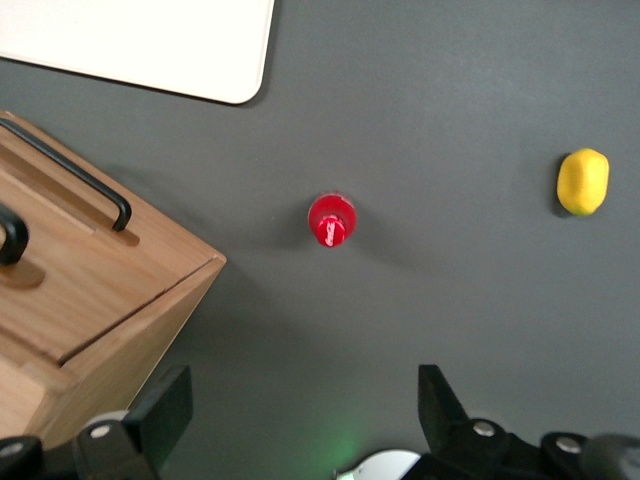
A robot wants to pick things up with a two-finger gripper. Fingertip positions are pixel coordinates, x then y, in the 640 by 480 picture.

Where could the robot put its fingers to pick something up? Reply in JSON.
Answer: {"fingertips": [[546, 185], [609, 179]]}

